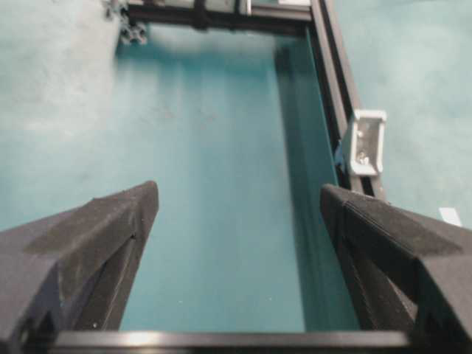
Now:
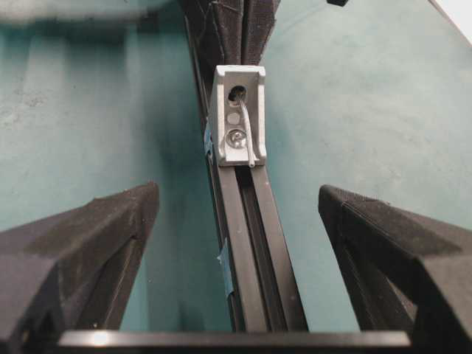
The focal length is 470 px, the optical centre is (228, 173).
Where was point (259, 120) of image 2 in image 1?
[379, 148]
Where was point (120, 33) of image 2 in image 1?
[263, 65]
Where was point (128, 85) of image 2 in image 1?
[272, 108]
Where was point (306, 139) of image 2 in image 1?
[402, 156]
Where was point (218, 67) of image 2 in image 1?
[356, 111]
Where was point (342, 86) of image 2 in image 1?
[431, 115]
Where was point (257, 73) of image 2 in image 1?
[381, 118]
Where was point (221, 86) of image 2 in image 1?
[356, 124]
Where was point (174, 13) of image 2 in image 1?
[301, 50]
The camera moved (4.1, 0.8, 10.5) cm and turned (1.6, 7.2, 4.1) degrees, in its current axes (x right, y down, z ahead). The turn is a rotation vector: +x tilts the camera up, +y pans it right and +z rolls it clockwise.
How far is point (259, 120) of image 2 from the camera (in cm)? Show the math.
Same point in image 1: (379, 148)
Lens distortion: small
With the camera's turn undone = (379, 148) rotated by (-1.6, -7.2, -4.1) degrees = (314, 153)
Shift in x = 314 - 259 = 55 px
Pixels from centre = 314 - 228 = 86 px
Depth = (focal length * move right - pixels from centre * move ahead) / shift = (470 * 4.1 - 86 * 10.5) / 55 = (1927 - 903) / 55 = 1024 / 55 = 18.6 cm
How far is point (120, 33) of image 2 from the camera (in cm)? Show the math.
Same point in image 1: (263, 65)
Lens distortion: small
With the camera's turn undone = (263, 65) rotated by (-1.6, -7.2, -4.1) degrees = (197, 79)
Shift in x = 197 - 120 = 77 px
Pixels from centre = 197 - 228 = -31 px
Depth = (focal length * move right - pixels from centre * move ahead) / shift = (470 * 4.1 - (-31) * 10.5) / 77 = (1927 - (-325.5)) / 77 = 2252.5 / 77 = 29.3 cm
